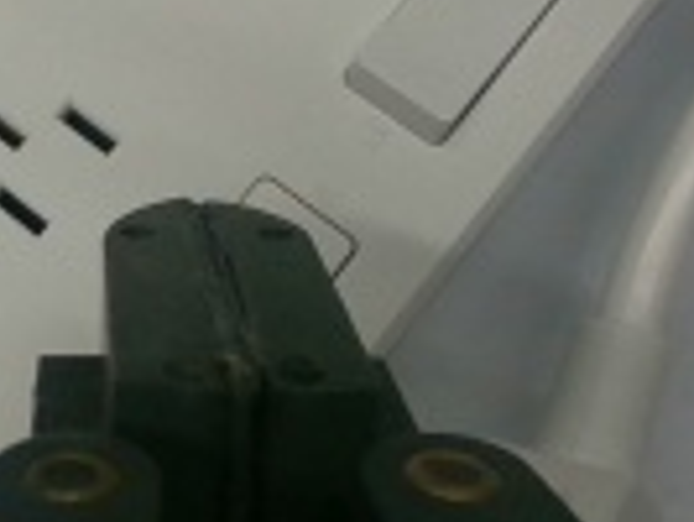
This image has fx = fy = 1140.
<question>Can you tell how far the surface at (x=96, y=13) is from the camera? Roughly is fine.</question>
<answer>135 millimetres.</answer>
<question>What's the distance to the surface at (x=519, y=159) from the camera position? Roughly is fine.</question>
<answer>136 millimetres.</answer>
<question>Compare the depth of the surface at (x=482, y=378) and the surface at (x=28, y=347). Which is farther?</question>
<answer>The surface at (x=482, y=378).</answer>
<question>quick check: the surface at (x=117, y=508) or the surface at (x=550, y=23) closer to cam?</question>
<answer>The surface at (x=117, y=508).</answer>
<question>Need depth of the surface at (x=258, y=18) from the camera. Roughly is fine.</question>
<answer>137 millimetres.</answer>
<question>In the actual world, the surface at (x=550, y=23) is how far from the surface at (x=482, y=378)? Roughly is fine.</question>
<answer>46 millimetres.</answer>
